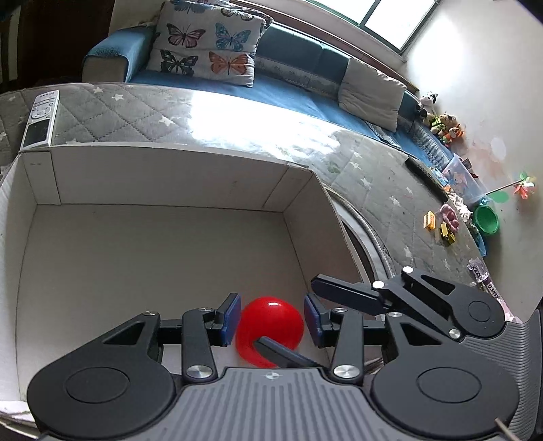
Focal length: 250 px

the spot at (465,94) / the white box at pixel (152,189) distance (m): 2.67
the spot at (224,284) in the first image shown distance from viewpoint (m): 0.21
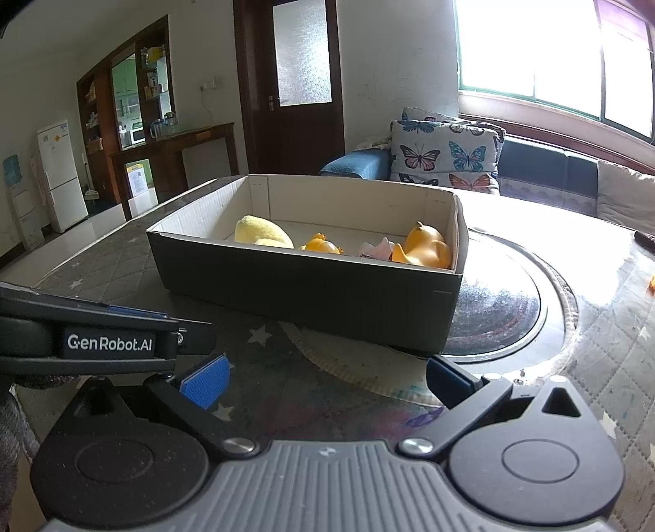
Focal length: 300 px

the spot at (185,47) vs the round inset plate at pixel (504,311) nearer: round inset plate at pixel (504,311)
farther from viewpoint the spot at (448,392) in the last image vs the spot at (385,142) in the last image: spot at (385,142) in the last image
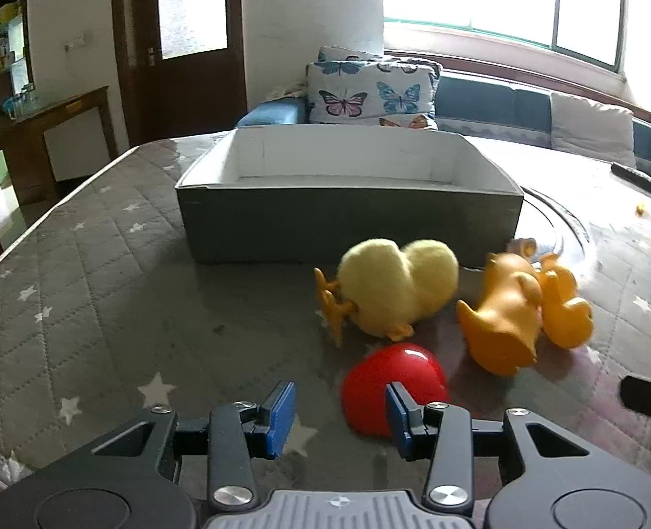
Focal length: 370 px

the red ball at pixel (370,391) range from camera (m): 0.18
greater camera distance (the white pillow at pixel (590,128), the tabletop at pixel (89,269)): white pillow
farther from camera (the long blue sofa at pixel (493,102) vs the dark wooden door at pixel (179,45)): dark wooden door
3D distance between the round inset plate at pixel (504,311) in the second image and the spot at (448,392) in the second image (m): 0.18
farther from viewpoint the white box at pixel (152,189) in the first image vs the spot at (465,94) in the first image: spot at (465,94) in the first image
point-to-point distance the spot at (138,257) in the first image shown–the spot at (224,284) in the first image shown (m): 0.08
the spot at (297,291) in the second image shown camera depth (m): 0.22
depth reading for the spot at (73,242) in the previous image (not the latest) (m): 2.56
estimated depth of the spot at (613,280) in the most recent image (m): 0.29
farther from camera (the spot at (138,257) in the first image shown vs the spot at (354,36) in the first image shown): spot at (354,36) in the first image shown
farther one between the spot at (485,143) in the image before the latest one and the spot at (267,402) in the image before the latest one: spot at (485,143) in the image before the latest one
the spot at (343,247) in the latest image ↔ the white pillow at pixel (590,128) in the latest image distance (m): 2.12
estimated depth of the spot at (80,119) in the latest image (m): 2.02
